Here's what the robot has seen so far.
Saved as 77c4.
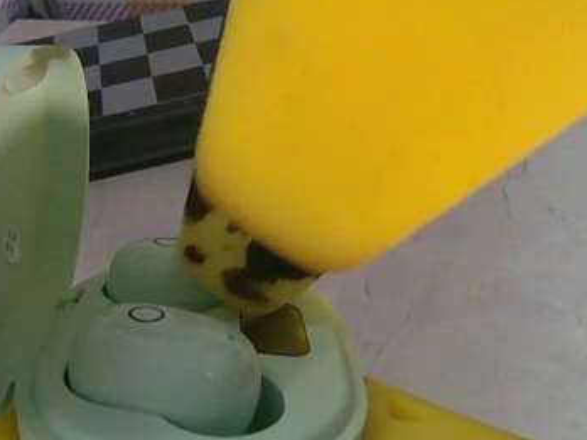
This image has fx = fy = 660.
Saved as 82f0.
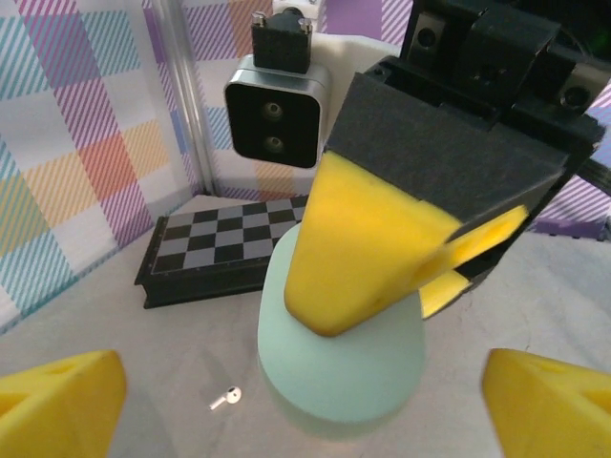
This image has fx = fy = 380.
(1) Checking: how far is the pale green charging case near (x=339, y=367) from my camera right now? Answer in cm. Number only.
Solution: 9.1
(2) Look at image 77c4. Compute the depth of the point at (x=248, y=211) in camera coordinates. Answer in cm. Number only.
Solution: 5.2
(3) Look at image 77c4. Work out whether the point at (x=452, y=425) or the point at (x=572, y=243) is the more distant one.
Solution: point at (x=572, y=243)
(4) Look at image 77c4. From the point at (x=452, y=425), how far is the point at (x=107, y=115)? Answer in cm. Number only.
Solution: 41.6
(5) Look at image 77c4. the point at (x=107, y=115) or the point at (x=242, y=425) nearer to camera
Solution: point at (x=242, y=425)
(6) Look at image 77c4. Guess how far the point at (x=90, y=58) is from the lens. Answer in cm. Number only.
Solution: 52.4
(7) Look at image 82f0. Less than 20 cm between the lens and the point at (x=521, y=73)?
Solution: yes
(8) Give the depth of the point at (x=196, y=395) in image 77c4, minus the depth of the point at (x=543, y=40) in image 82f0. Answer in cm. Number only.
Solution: -3.1
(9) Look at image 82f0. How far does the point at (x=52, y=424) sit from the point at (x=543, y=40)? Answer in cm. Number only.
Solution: 13.7
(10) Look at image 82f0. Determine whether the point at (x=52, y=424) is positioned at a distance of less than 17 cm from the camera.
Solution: yes
